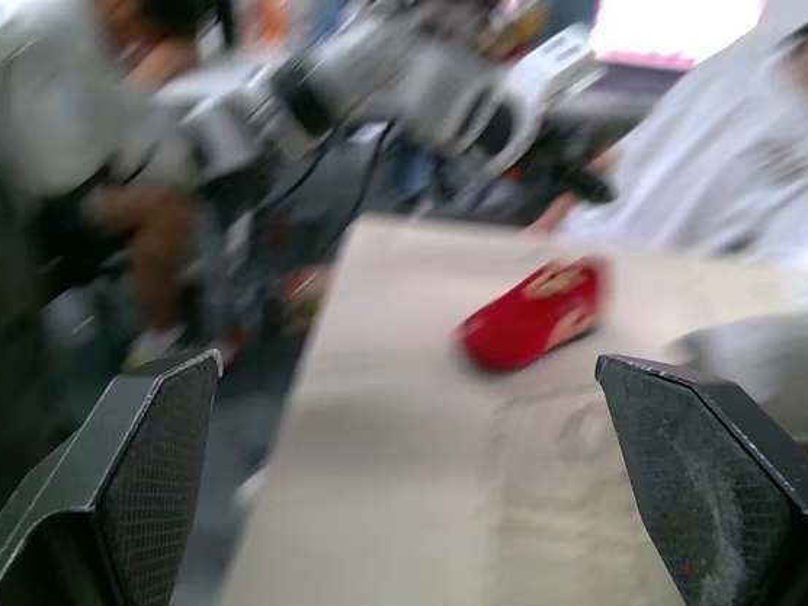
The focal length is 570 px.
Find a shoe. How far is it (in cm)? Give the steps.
Pixel: (555, 305)
Endpoints: (523, 282), (557, 344)
Apparent size = √((557 − 523)² + (344 − 282)²) = 71 px
Actual size ≈ 6.2 cm
Distance = focal length × actual size / apparent size = 570 × 6.2 / 71 = 49.8 cm
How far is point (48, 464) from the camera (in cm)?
6.4
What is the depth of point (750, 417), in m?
0.071
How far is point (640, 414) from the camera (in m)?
0.089
